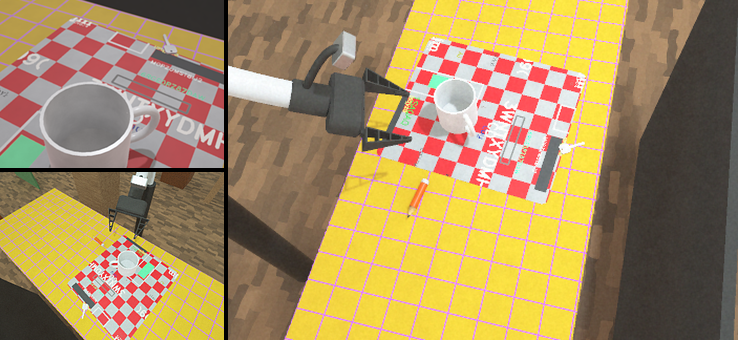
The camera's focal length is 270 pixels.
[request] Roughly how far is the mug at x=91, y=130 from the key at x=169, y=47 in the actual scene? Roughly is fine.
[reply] 0.21 m
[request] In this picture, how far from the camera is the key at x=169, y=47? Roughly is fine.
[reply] 0.45 m
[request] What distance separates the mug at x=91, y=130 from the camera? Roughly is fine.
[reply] 0.33 m
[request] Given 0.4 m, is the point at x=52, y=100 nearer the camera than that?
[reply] yes
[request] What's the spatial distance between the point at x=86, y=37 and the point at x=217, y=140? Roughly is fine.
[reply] 0.27 m
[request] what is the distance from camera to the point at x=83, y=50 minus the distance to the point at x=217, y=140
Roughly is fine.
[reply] 0.12 m
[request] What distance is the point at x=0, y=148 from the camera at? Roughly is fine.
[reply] 0.32 m
